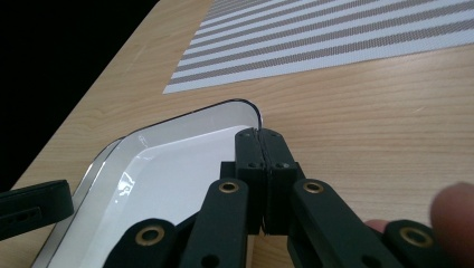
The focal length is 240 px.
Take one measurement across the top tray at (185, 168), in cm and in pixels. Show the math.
Physical size ≈ 17.4 cm
Edges: (48, 237), (260, 119)
Size in the image = √((260 − 48)² + (237 − 119)²) = 243 px
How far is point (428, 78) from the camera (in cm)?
15.8
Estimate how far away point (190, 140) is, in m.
0.21
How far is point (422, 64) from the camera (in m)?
0.17
